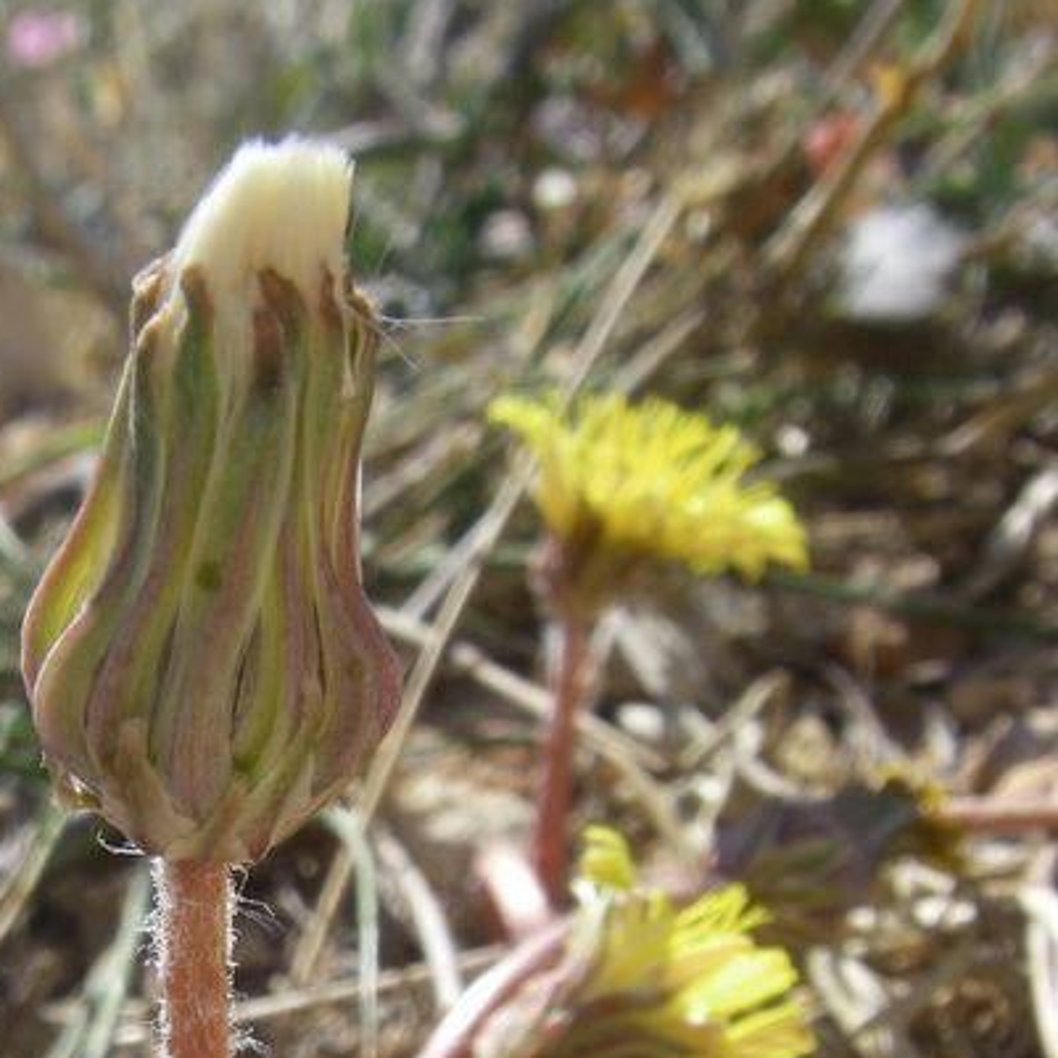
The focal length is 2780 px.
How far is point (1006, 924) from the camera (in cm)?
13.9
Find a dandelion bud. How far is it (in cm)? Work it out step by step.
Location: (225, 536)
Endpoints: (178, 853), (288, 141)
Apparent size = √((288 − 178)² + (853 − 141)²) = 720 px
True size ≈ 2.3 cm
Depth = focal length × true size / apparent size = 2780 × 2.3 / 720 = 8.9 cm
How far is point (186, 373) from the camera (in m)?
0.085
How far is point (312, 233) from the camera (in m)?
0.083
